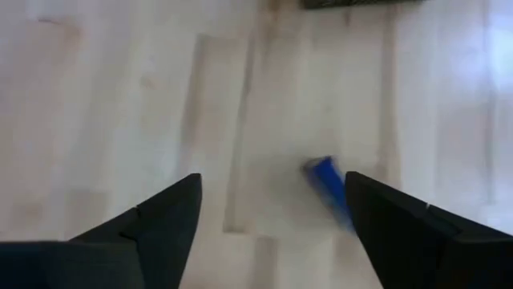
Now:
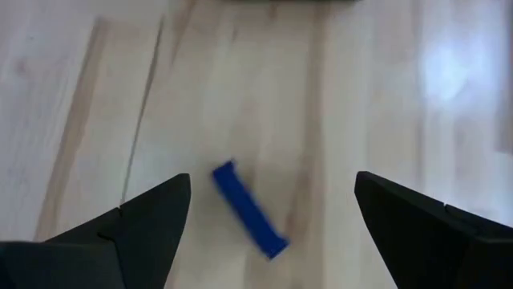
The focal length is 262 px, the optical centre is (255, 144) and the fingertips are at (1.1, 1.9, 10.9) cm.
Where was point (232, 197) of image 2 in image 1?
[325, 187]
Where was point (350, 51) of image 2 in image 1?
[419, 51]
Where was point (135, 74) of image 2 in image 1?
[233, 82]
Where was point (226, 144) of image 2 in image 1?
[313, 141]
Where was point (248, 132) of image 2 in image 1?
[332, 130]
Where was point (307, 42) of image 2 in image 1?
[379, 45]
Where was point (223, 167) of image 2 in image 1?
[323, 161]
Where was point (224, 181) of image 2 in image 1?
[322, 173]
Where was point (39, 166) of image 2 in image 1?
[165, 162]
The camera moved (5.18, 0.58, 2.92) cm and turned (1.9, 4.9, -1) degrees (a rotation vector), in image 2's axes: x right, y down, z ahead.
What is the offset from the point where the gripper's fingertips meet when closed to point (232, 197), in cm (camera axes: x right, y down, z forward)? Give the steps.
Match in image 1: (325, 187)
Lens distortion: small
With the camera's turn undone = (325, 187) rotated by (-1.9, -4.9, 1) degrees = (301, 196)
Shift in x = 301 − 232 = 69 px
Pixels from centre = 301 − 255 = 46 px
Depth = (focal length × move right − pixels from centre × move ahead) / shift = (262 × 5.18 − 46 × 2.92) / 69 = (1357.16 − 134.32) / 69 = 1222.84 / 69 = 17.7 cm
Right of the camera = (x − centre x) × depth / focal length = (232 − 255) × 17.7 / 262 = -1.6 cm
Down from the camera = (y − centre y) × depth / focal length = (197 − 144) × 17.7 / 262 = 3.6 cm
From the fingertips = (right, down, depth) − fingertips = (-1.6, 3.6, 17.7) − (1.1, 1.9, 10.9) = (-2.7, 1.7, 6.8) cm
Would the fingertips close on that exact spot? no
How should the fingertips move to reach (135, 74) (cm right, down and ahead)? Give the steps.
Match in image 1: (233, 82)
Lens distortion: small
With the camera's turn undone = (233, 82) rotated by (-1.9, -4.9, 1) degrees = (211, 90)
Shift in x = 211 − 135 = 76 px
Pixels from centre = 211 − 255 = -44 px
Depth = (focal length × move right − pixels from centre × move ahead) / shift = (262 × 5.18 − (-44) × 2.92) / 76 = (1357.16 − (-128.48)) / 76 = 1485.64 / 76 = 19.5 cm
Right of the camera = (x − centre x) × depth / focal length = (135 − 255) × 19.5 / 262 = -8.9 cm
Down from the camera = (y − centre y) × depth / focal length = (74 − 144) × 19.5 / 262 = -5.2 cm
From the fingertips = (right, down, depth) − fingertips = (-8.9, -5.2, 19.5) − (1.1, 1.9, 10.9) = (-10.0, -7.1, 8.6) cm
Would the fingertips close on that exact spot? no
